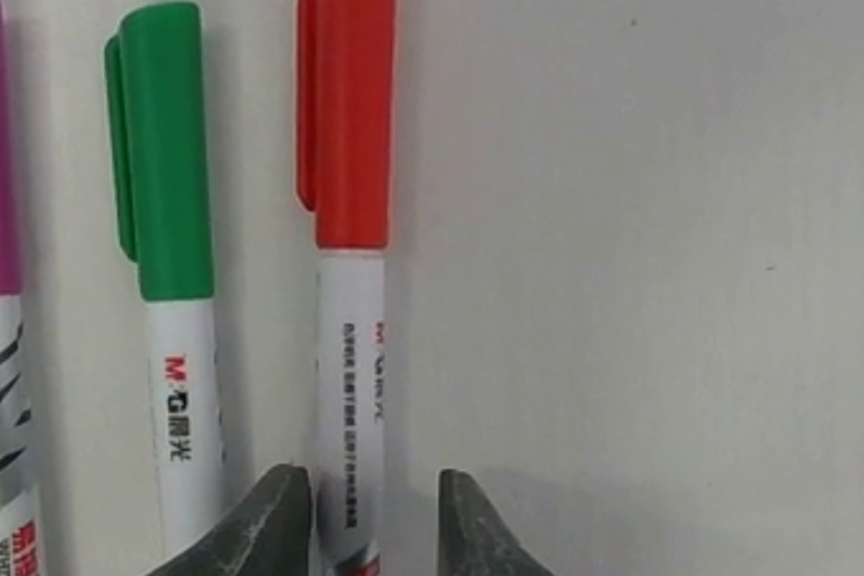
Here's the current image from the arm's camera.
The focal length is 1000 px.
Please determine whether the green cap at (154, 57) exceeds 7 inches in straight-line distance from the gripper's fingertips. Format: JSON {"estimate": false}
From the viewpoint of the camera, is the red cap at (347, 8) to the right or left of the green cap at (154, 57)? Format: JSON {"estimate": "right"}
